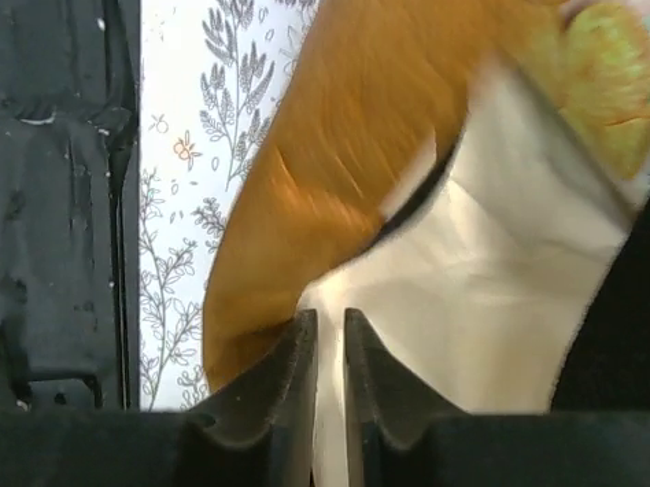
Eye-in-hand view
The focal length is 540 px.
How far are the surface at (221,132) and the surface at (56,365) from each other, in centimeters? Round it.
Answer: 14 cm.
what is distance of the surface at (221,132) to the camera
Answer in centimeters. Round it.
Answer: 27 cm.
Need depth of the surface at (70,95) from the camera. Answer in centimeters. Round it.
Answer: 26 cm.
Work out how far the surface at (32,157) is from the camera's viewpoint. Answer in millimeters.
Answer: 257 mm.
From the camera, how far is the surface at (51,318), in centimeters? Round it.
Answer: 26 cm.
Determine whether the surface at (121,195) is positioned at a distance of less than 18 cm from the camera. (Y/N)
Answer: N.
